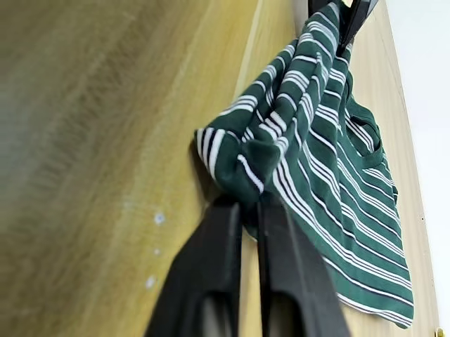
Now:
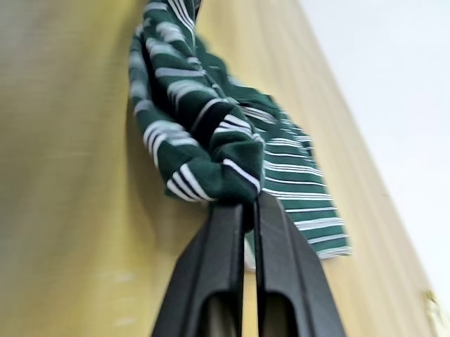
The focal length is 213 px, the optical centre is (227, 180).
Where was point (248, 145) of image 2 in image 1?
on the gripper
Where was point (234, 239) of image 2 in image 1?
on the gripper
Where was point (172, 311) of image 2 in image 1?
on the gripper
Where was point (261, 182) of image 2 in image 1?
on the gripper
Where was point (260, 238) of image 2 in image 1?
on the gripper
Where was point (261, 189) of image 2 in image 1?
on the gripper
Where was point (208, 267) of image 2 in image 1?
on the gripper
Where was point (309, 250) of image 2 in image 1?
on the gripper
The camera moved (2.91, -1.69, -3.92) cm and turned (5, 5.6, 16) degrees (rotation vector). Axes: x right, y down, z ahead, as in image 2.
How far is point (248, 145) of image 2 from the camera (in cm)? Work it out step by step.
Same point in image 1: it moves with the camera, so can't triangulate
Depth ≈ 8.9 cm
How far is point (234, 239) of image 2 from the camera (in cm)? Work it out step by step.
Same point in image 1: it moves with the camera, so can't triangulate
Depth ≈ 6.5 cm
